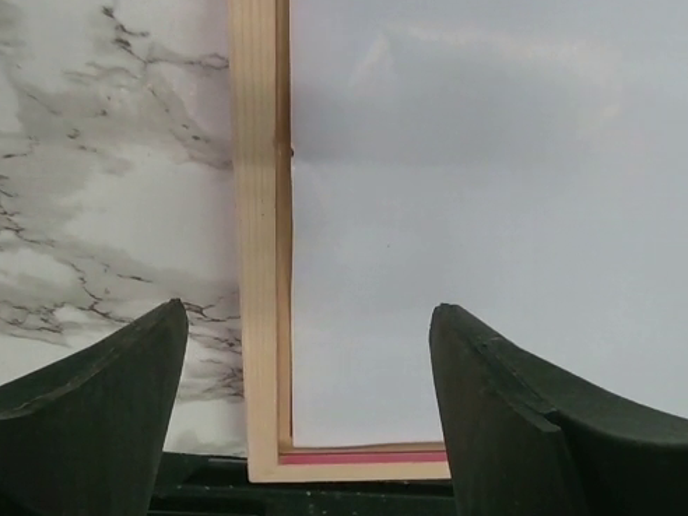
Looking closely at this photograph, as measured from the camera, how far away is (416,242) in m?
0.232

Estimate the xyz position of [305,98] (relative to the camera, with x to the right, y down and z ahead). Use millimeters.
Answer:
(-14, -57, 195)

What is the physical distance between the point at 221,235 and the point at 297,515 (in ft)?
0.668

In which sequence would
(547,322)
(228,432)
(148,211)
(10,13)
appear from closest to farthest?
1. (10,13)
2. (148,211)
3. (547,322)
4. (228,432)

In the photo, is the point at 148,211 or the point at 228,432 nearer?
the point at 148,211

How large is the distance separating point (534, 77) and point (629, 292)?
0.119 metres

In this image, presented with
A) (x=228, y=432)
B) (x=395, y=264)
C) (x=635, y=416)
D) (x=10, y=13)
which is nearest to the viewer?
(x=635, y=416)

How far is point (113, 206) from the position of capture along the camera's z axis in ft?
0.697

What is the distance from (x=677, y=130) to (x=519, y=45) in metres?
0.076

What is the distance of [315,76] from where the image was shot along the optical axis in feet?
0.627

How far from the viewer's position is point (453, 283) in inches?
9.68

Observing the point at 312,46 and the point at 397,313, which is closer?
the point at 312,46

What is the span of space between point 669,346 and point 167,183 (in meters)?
0.251

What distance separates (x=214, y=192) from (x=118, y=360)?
0.121 m

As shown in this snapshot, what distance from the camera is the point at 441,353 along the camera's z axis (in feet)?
0.451

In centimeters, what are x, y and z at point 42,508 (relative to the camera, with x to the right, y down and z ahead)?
(-4.1, 3.4, 7.4)

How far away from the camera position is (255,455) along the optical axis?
271 mm

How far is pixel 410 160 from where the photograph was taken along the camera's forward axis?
21.1 centimetres

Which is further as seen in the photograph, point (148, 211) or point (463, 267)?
point (463, 267)

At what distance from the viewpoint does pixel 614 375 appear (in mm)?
284

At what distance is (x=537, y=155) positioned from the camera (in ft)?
0.703

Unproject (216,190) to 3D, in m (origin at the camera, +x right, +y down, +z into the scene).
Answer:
(-0.050, -0.026, 0.212)

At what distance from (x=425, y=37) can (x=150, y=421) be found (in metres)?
0.148
